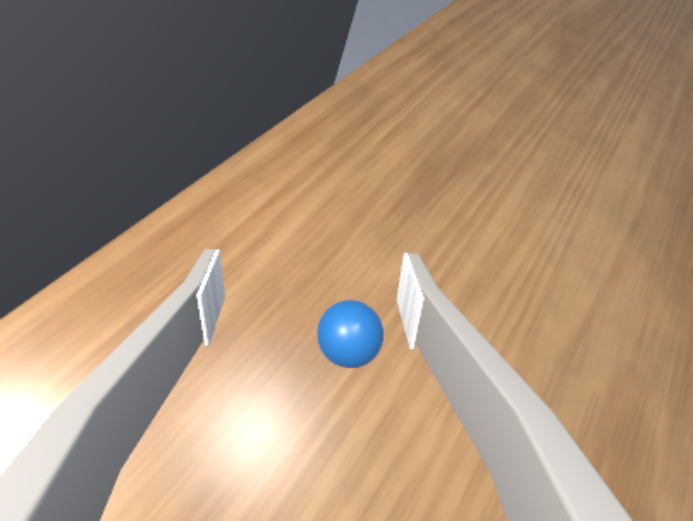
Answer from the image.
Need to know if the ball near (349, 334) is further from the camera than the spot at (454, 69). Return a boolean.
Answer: False
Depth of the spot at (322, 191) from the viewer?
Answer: Around 305 mm.
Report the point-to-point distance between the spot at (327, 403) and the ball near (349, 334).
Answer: Around 49 mm.
